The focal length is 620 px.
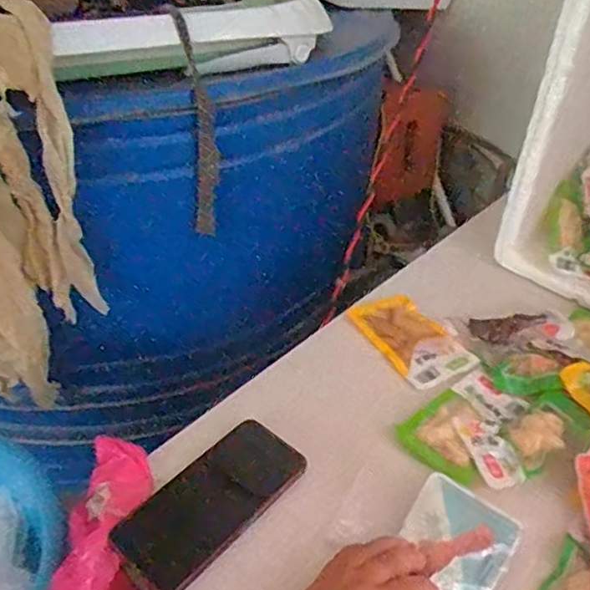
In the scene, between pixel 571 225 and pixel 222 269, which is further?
pixel 222 269

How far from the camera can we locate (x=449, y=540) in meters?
0.50

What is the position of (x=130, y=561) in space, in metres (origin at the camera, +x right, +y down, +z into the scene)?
(-0.127, 0.205, 0.490)

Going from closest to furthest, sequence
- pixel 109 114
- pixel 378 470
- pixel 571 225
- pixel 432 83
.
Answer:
pixel 378 470 < pixel 109 114 < pixel 571 225 < pixel 432 83

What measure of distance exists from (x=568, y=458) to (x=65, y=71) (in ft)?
2.05

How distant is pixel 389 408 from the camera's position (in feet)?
2.01

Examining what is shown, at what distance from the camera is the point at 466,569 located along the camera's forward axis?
1.578 feet

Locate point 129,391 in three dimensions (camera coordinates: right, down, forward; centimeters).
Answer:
(-24.9, 14.5, 94.6)

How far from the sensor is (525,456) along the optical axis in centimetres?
56.0

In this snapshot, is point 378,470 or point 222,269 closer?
point 378,470

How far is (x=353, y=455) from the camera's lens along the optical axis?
568 mm

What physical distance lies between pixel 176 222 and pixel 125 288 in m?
0.11

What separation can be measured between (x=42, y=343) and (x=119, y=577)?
37.8cm

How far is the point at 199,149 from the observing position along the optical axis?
2.455 feet

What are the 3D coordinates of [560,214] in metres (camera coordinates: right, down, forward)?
(0.333, -0.101, 0.775)

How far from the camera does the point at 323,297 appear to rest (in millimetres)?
1073

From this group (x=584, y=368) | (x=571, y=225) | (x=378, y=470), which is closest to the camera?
(x=378, y=470)

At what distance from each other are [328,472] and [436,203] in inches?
32.29

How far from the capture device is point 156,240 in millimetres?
810

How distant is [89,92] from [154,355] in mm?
398

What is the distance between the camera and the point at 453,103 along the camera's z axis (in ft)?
4.01

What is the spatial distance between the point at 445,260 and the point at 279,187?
0.25 metres

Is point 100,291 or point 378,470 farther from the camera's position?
point 100,291
